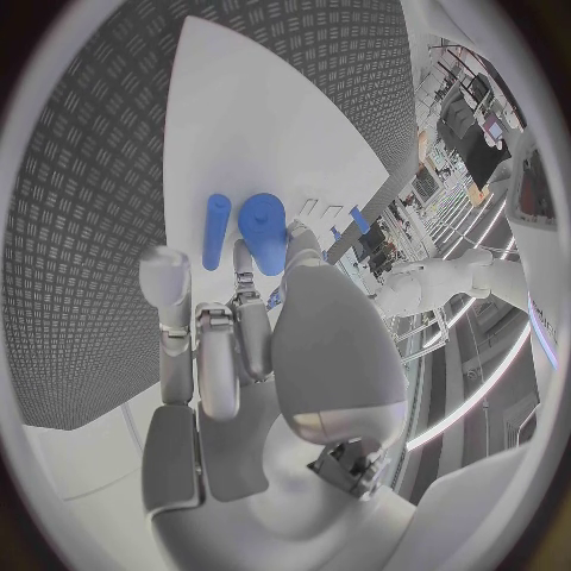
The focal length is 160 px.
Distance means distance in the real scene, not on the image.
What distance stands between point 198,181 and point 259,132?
0.130ft

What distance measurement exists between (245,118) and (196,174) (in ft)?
0.110

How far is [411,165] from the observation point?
0.318 meters

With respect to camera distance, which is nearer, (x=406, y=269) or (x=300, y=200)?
(x=300, y=200)

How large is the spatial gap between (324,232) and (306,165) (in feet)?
0.525

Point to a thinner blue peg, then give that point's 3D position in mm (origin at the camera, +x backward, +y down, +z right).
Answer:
(215, 232), at (-89, -25, -38)

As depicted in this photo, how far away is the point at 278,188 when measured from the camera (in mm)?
117

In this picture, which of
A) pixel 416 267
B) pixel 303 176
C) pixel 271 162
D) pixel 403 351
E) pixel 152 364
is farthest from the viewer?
pixel 403 351

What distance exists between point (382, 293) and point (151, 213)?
39.9cm

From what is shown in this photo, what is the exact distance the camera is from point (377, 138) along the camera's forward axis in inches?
5.81

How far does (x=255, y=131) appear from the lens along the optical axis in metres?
0.070

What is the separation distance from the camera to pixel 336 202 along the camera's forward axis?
0.204 m

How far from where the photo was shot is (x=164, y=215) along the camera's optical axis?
7.3 centimetres

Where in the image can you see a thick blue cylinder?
[265,233]

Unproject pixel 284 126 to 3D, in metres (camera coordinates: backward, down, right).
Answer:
(-0.077, -0.076, 0.003)

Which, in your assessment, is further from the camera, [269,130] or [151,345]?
[151,345]

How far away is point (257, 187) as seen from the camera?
0.103 m

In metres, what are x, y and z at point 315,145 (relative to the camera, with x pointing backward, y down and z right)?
(-0.103, -0.086, 0.027)

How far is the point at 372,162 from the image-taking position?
7.06 inches
